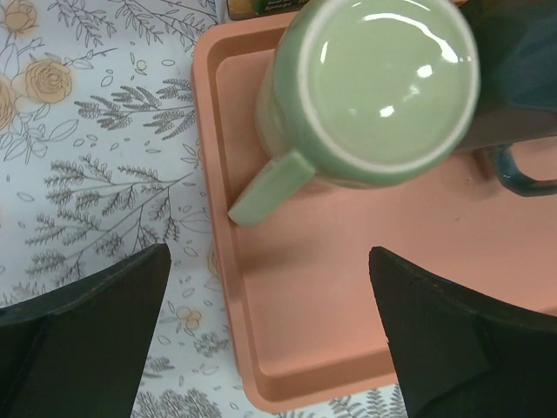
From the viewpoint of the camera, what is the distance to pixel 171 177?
0.22m

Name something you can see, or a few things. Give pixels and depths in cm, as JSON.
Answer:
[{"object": "green mug", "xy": [370, 91], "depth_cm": 12.5}, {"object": "pink tray", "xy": [332, 296], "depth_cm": 22.4}]

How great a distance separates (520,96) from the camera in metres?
0.14

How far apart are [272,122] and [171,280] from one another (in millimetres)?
135

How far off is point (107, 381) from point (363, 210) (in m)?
0.17

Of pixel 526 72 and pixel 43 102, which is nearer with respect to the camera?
pixel 526 72

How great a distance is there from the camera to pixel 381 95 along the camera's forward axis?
126 millimetres

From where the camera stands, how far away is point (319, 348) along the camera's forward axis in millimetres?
227

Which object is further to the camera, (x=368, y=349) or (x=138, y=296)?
(x=368, y=349)

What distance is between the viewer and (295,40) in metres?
0.12

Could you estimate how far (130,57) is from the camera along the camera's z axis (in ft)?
0.69

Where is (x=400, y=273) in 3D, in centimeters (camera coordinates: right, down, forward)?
(4.3, 2.0, 11.3)

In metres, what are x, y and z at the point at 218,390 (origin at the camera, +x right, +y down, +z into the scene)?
(-0.037, 0.124, 0.237)

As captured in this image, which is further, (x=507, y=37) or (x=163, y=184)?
(x=163, y=184)

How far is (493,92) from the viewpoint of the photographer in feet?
0.49

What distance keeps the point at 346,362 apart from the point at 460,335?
0.17 meters

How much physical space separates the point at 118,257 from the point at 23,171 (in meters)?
0.08

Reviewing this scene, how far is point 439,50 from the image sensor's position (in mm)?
126
